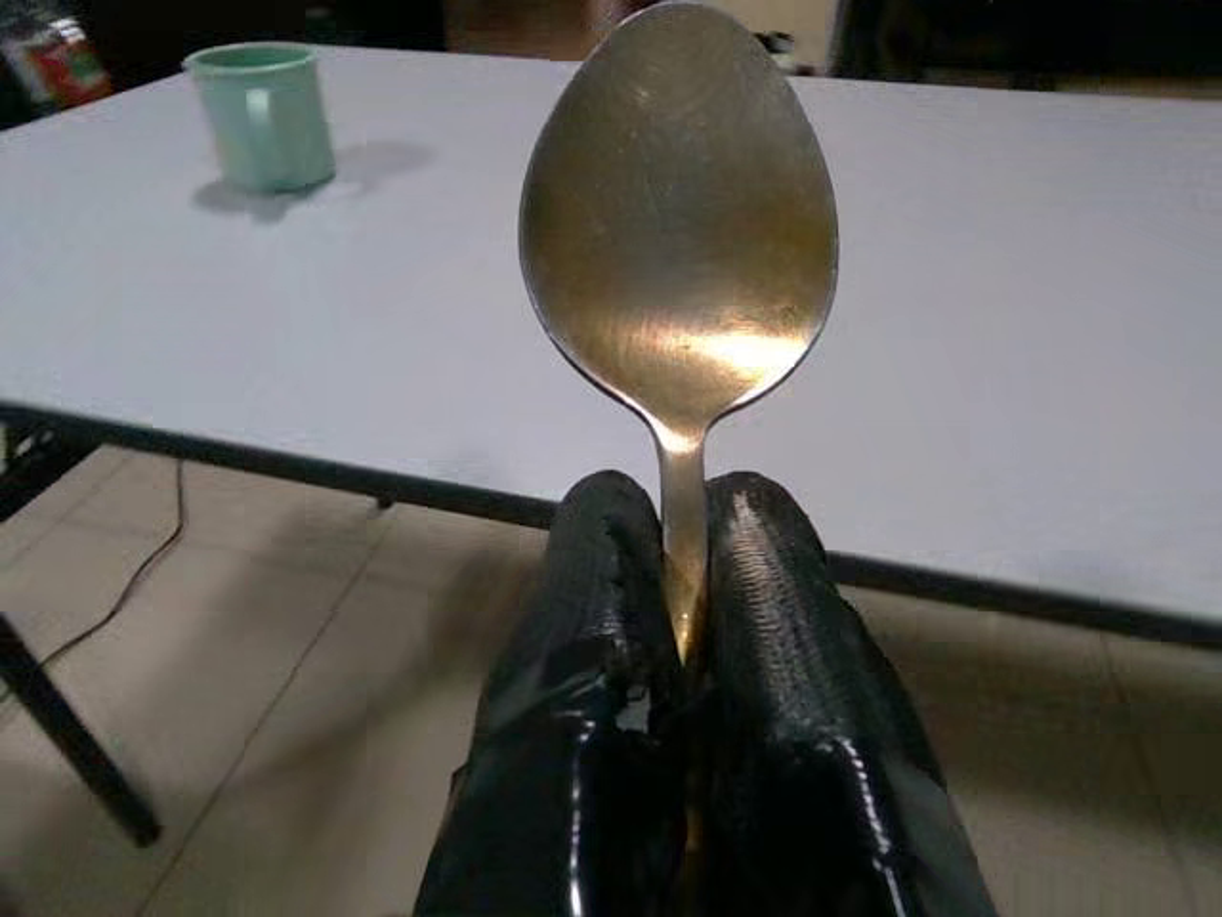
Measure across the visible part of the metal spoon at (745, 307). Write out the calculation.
Real span ~ 3.9 cm
Edge pixels: (587, 375), (835, 270)
Apparent span = sqrt((835 - 587)**2 + (375 - 270)**2) = 269 px
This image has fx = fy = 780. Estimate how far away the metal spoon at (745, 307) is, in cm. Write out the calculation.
Distance = focal length * real span / apparent span = 780 * 3.9 / 269 = 11.3 cm
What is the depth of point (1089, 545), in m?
0.249
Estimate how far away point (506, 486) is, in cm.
26.8
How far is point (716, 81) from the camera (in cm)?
11.3
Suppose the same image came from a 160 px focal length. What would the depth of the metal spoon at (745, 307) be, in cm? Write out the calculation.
Distance = focal length * real span / apparent span = 160 * 3.9 / 269 = 2.3 cm
